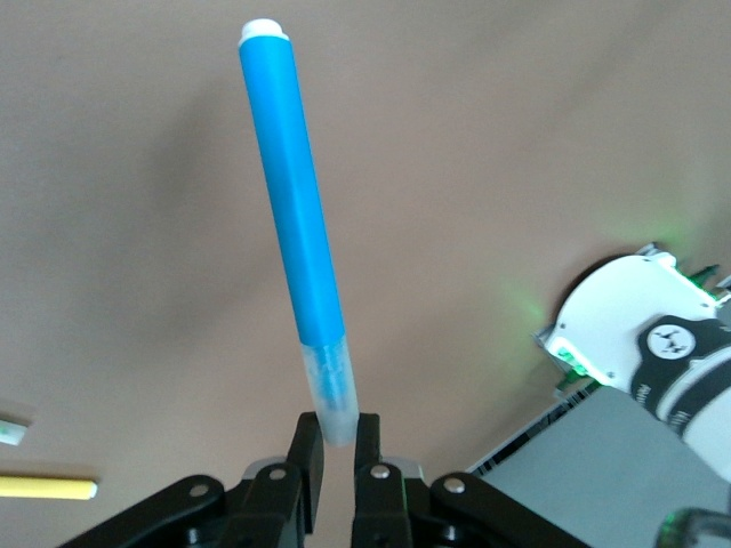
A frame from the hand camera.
Q1. What's farther from the viewpoint: the spot at <221, 183> or the blue marker seen at <292, 218>?
A1. The spot at <221, 183>

Q2. Judge whether the spot at <609, 138> lies more than 0.32 m away from the camera.
A2. Yes

Q3. Estimate the distance from the camera to the spot at <535, 346>. Roughly is fine.
A3. 0.58 m

Q4. which is nearer, the spot at <367, 105> or the spot at <318, 196>
A4. The spot at <318, 196>

Q5. Any idea how far the blue marker seen at <292, 218> is from the spot at <367, 105>? Roughly is fine.
A5. 0.22 m

Q6. checking depth order, the spot at <505, 450> or the spot at <296, 210> nearer the camera?
A6. The spot at <296, 210>

Q7. Estimate the distance that separates the spot at <296, 210> and the spot at <609, 138>. Roughly is fine.
A7. 0.40 m

